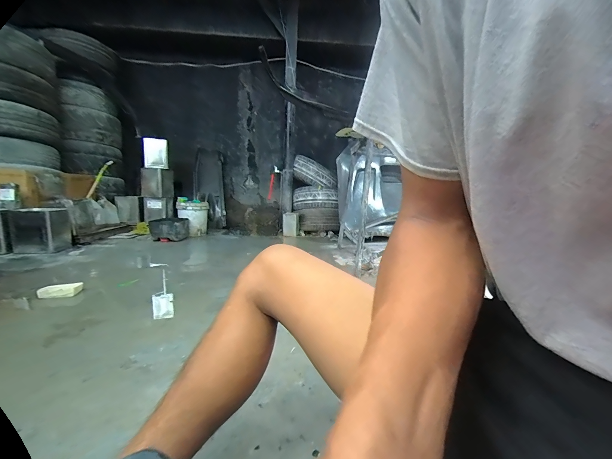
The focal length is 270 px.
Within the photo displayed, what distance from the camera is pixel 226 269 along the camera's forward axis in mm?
1614

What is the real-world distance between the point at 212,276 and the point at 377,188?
6.529 ft

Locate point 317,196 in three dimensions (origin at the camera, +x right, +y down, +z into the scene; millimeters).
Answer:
(124, -356, 2886)

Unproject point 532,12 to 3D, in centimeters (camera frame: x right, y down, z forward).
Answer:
(10.9, -10.4, 12.8)

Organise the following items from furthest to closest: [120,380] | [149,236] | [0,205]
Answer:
[149,236] → [0,205] → [120,380]

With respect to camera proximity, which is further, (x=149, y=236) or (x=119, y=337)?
(x=149, y=236)

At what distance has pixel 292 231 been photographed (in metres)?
2.79

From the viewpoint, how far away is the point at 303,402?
0.61 m

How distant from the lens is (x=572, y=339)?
0.19 m

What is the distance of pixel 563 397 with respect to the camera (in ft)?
0.65

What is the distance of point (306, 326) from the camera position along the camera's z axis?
0.39 m

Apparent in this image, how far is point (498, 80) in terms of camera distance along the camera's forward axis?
0.15 m

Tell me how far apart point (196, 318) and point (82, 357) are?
0.34m

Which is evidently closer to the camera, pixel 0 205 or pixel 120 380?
pixel 120 380

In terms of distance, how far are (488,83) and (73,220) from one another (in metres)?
2.71

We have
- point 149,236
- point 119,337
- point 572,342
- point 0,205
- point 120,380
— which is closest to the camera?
point 572,342

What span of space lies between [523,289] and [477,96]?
0.14m

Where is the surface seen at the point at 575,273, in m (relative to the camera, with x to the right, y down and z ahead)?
(0.176, 0.028, 0.173)

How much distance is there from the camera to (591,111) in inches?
4.57

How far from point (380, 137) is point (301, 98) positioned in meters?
2.25

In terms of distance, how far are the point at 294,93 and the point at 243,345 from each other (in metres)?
2.33

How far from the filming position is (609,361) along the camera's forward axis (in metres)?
0.17

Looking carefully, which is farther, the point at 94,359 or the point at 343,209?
the point at 343,209
